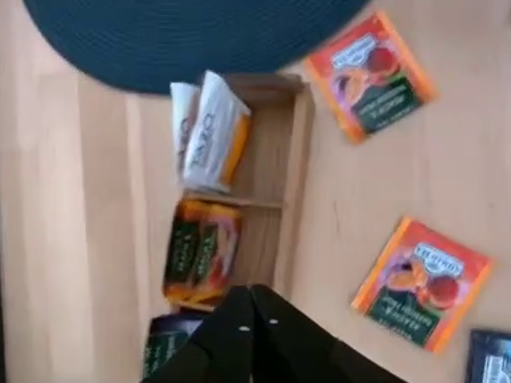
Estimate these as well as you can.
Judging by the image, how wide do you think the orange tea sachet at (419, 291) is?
About 6.6 centimeters.
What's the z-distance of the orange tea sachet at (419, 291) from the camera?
About 29.9 centimeters.
